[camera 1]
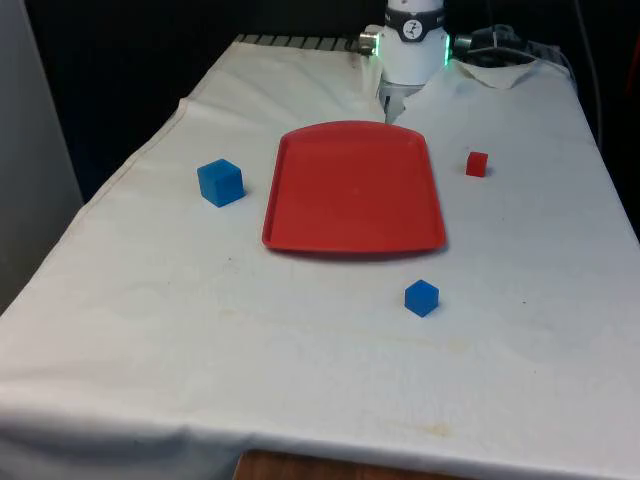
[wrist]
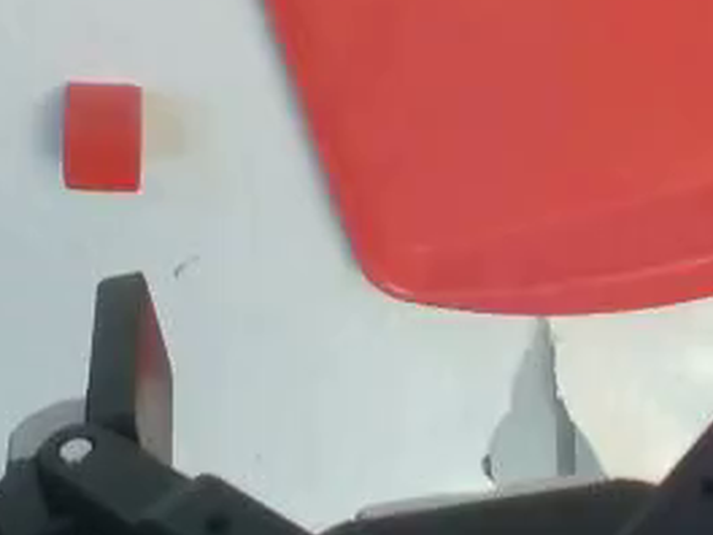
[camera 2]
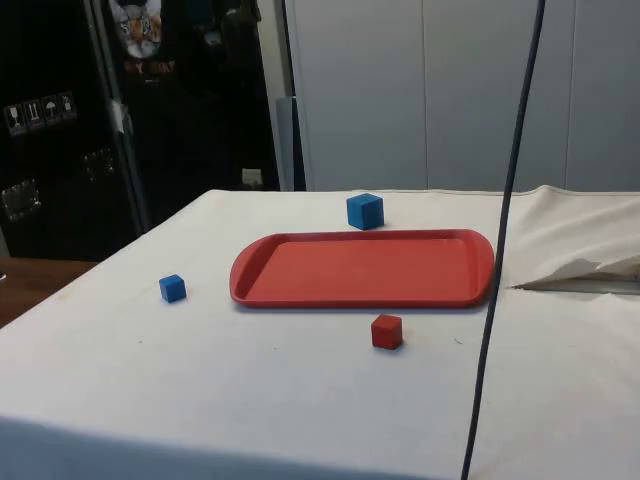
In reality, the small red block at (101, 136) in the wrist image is 2.9 cm wide.
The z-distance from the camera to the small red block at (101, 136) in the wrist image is 60.3 cm.
